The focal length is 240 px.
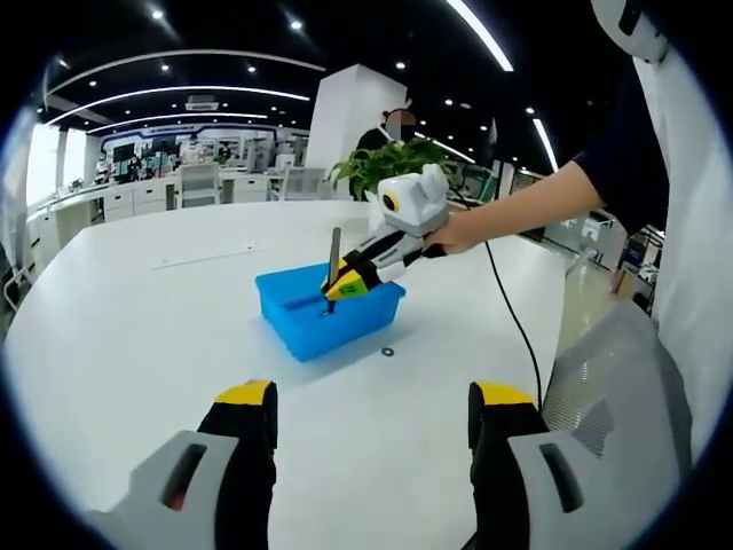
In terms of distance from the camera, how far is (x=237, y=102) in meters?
4.010

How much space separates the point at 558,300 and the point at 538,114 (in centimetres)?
414.0

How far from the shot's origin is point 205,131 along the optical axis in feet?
13.157

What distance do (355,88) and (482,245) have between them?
123.63 inches

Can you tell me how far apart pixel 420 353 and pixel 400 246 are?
136 mm

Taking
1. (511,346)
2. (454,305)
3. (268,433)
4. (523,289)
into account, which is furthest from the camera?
(523,289)

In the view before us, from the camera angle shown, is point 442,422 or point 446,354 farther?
point 446,354

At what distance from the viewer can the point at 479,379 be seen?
255mm

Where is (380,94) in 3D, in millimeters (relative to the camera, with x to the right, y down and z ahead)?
(143, -2776, 2957)

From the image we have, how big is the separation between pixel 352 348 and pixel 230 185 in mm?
2727

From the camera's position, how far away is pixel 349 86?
267.6cm

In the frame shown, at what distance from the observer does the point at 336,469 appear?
141mm

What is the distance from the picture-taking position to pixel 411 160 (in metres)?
0.635

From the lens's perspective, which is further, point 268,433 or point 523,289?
point 523,289

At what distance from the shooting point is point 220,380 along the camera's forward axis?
0.189m

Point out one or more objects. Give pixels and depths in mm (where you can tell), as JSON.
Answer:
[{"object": "cable", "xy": [513, 315]}, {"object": "blue container", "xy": [300, 332], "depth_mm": 223}]

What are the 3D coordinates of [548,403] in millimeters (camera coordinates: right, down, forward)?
(231, 168, 219)

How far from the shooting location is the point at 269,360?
0.766 feet
